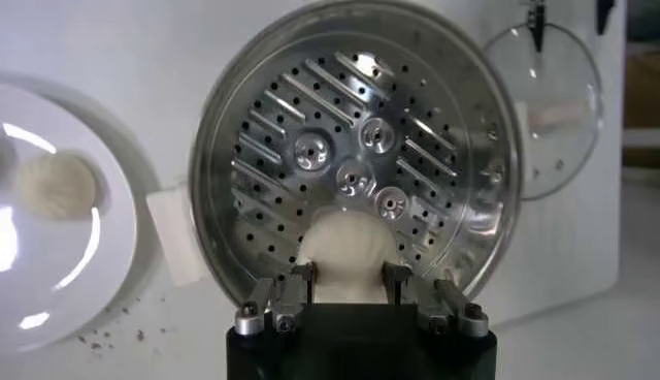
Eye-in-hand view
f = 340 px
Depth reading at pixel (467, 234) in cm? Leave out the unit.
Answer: 36.0
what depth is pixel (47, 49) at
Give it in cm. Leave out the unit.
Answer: 39.0
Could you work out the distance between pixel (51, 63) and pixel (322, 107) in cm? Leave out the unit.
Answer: 33.4
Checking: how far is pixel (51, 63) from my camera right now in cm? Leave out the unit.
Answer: 39.2
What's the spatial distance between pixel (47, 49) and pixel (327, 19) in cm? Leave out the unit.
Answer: 35.0
